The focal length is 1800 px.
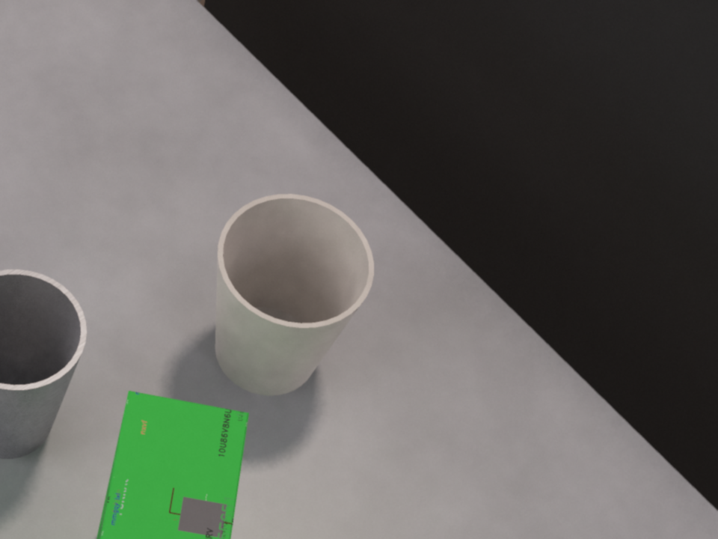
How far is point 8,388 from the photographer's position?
3.028 feet

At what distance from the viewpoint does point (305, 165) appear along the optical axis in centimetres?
116.7

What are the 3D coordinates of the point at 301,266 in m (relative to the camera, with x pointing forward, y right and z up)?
(1.066, -0.034, 0.002)

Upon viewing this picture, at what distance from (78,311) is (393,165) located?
499 millimetres

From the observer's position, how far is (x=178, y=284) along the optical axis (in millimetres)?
1098

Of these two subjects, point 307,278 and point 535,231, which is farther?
point 535,231

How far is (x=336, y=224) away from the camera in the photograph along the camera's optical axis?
1030 millimetres

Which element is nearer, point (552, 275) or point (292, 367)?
point (292, 367)

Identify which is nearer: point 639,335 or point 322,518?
point 322,518

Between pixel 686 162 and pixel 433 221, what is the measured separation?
29.1 cm

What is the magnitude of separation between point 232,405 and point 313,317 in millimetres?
74

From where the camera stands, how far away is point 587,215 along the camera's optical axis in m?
1.267

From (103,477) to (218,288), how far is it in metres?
0.126

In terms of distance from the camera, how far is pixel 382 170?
142.5 cm

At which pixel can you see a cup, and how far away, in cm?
(288, 282), 107.9 cm

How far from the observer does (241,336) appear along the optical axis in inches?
39.82

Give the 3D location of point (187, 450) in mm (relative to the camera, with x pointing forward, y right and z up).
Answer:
(850, -81, -85)

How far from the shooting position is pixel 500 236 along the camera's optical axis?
1356mm
